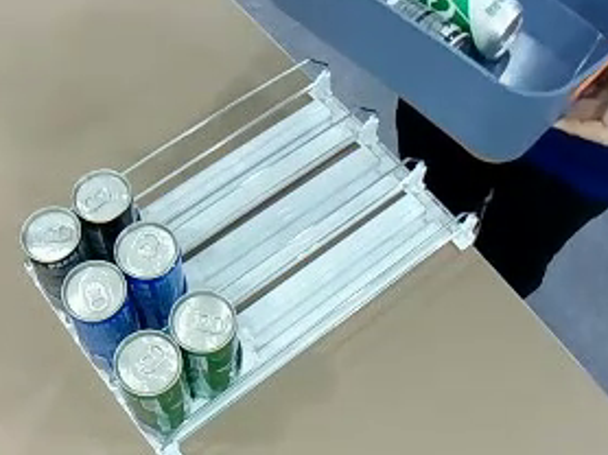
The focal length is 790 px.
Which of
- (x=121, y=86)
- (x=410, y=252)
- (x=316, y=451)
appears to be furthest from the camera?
(x=121, y=86)

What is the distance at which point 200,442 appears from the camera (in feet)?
2.242

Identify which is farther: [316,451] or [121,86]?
[121,86]

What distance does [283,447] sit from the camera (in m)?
0.686

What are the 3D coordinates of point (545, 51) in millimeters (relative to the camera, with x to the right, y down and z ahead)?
(200, -148, 625)

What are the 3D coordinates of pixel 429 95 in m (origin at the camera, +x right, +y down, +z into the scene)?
(0.095, -0.101, 0.588)

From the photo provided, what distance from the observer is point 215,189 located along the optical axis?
801 mm

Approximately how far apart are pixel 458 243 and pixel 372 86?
1.281 meters

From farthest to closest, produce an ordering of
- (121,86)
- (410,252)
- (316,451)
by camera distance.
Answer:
(121,86)
(410,252)
(316,451)

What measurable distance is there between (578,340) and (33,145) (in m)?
1.347

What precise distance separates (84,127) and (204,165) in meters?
0.143

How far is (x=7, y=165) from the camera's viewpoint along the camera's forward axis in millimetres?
806

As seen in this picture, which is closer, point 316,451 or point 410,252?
point 316,451

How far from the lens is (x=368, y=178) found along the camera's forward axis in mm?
819

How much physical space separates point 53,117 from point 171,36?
0.170 metres

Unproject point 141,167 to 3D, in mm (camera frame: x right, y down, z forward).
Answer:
(-170, -64, 813)

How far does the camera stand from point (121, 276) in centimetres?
60.0

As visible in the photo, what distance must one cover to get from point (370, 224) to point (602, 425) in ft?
1.005

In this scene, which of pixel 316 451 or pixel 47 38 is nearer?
pixel 316 451

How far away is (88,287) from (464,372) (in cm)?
36.0

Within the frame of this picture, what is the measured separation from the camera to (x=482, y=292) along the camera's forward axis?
0.771 m

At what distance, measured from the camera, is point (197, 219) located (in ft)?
2.570

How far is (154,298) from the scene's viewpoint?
2.081 feet
